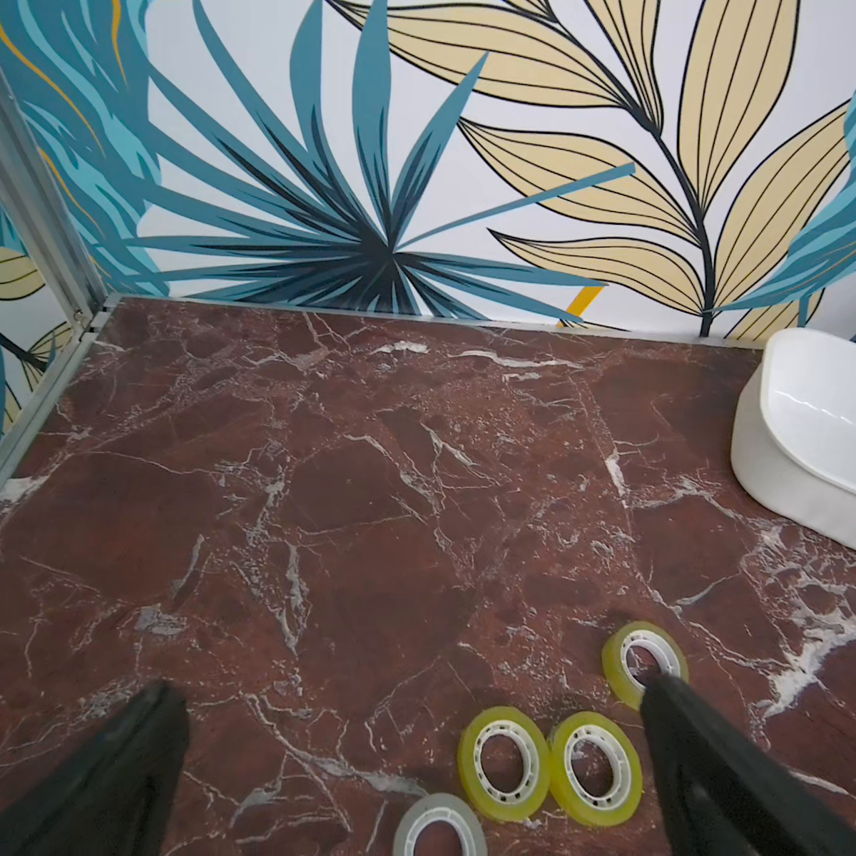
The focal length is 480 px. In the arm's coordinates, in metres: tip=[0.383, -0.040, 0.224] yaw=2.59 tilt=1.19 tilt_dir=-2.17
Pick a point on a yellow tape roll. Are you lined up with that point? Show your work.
Yellow tape roll: pixel (639, 634)
Spot straight below the gripper: (366, 805)
Offset right in the picture ≈ 0.166 m
Offset up in the picture ≈ 0.081 m
Picture right, in the arm's axes = (cos(yaw), sin(yaw)) = (cos(2.59), sin(2.59)) = (-0.852, 0.524)
Picture up, in the arm's axes = (-sin(yaw), cos(yaw)) = (-0.524, -0.852)
Move = offset right × picture right + offset up × picture up = 0.166 × (-0.852, 0.524) + 0.081 × (-0.524, -0.852) = (-0.184, 0.018) m
Goal = tip + move = (0.383, -0.040) + (-0.184, 0.018) = (0.199, -0.022) m
Length of the move = √((-0.184)² + 0.018²) = 0.185 m
Lined up (within 0.02 m)? 0.185 ≥ 0.02, so no
